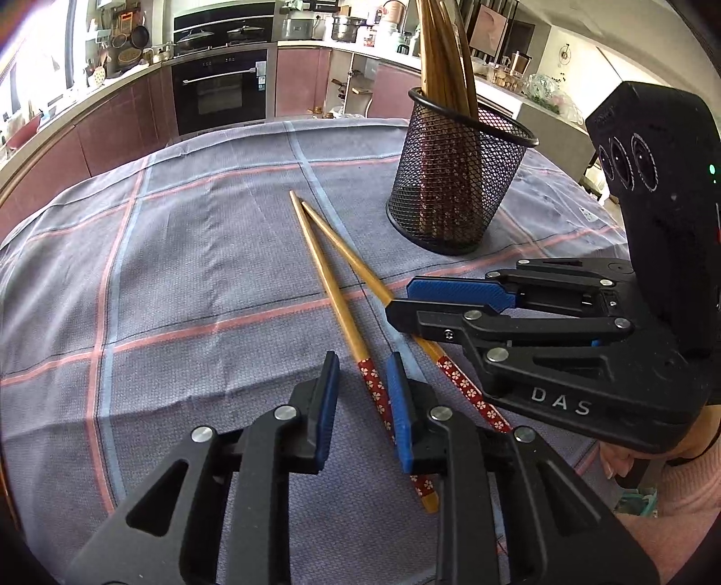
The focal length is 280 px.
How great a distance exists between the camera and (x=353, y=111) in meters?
1.432

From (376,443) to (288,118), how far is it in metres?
2.461

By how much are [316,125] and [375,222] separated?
16.9 cm

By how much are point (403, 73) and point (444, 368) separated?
1.154 m

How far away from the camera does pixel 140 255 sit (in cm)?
14.3

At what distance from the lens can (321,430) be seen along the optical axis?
0.074 metres

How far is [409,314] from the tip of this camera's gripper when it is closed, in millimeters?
33

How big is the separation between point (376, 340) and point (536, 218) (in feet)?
0.751

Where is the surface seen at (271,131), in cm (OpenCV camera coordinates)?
(-9.9, -17.3, 25.3)

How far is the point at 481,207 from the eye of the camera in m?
0.164

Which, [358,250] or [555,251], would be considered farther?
[555,251]

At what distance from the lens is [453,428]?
70 millimetres

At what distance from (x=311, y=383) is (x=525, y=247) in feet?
0.674

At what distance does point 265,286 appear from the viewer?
0.482 ft

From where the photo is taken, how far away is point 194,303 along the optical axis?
5.17 inches

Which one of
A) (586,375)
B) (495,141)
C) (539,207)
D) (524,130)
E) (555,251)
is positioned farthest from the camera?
(539,207)

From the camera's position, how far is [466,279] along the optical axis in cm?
13.3

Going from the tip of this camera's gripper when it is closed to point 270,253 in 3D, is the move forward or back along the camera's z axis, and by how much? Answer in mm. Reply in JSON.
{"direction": "forward", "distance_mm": 33}

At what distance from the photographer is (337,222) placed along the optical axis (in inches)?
7.48

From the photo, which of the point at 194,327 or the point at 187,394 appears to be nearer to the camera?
the point at 187,394

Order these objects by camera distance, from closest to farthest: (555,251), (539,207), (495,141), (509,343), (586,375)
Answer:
(586,375)
(509,343)
(495,141)
(555,251)
(539,207)

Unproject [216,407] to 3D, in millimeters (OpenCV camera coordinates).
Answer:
(-65, 52, 103)

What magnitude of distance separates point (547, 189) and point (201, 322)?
419 millimetres

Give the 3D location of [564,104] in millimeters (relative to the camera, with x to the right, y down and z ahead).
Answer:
(785, -725, 670)

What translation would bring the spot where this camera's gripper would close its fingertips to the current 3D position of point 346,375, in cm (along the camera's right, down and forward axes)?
(-0.7, 0.4, -0.6)

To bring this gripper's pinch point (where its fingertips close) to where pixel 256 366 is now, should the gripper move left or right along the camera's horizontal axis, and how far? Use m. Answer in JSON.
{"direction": "left", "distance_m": 0.049}
